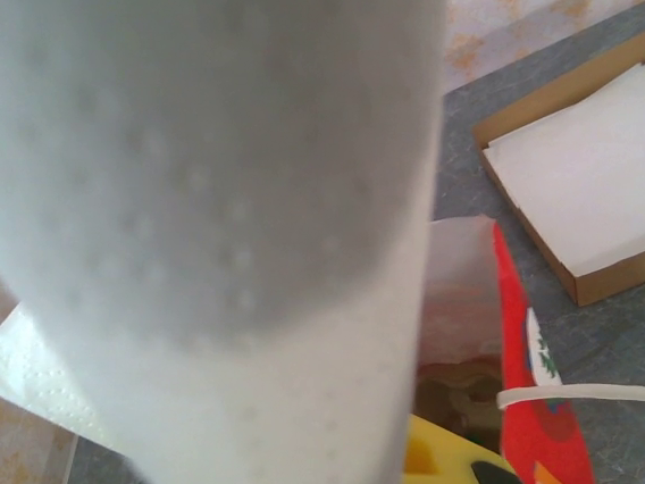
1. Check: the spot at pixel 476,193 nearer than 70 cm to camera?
yes
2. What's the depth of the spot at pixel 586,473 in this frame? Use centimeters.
19 cm
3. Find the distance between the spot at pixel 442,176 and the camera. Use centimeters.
55 cm
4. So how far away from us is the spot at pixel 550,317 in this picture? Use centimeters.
40 cm
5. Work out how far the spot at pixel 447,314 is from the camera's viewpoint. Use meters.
0.27 m
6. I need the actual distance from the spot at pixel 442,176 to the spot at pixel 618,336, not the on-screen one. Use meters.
0.26 m
